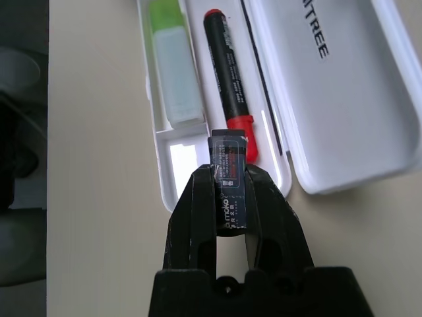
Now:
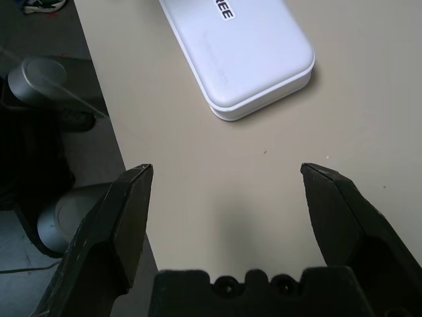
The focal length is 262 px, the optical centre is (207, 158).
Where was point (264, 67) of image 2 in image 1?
hidden
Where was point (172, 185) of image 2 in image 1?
[97, 281]
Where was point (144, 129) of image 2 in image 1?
[84, 200]
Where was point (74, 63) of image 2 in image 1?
hidden
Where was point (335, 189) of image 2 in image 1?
on the gripper
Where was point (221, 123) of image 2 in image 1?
hidden
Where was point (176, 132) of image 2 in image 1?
[120, 215]
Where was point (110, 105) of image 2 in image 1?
[54, 157]
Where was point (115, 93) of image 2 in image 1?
[64, 143]
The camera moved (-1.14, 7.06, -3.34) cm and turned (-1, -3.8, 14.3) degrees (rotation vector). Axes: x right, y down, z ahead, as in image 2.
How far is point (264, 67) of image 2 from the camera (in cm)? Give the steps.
Match in image 1: hidden, so can't triangulate
Depth ~ 19.5 cm
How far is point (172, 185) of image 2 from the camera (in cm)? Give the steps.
Match in image 1: (97, 281)
Lens distortion: small
Corrected for the turn = (97, 281) rotated by (1, 3.8, -14.3) degrees = (149, 293)
Parallax in y = 293 - 185 = 108 px
Pixels from centre = 293 - 158 = 135 px
Depth = (focal length * move down - pixels from centre * move ahead) / parallax = (262 * 7.06 - 135 * (-3.34)) / 108 = (1849.72 - (-450.9)) / 108 = 2300.62 / 108 = 21.3 cm
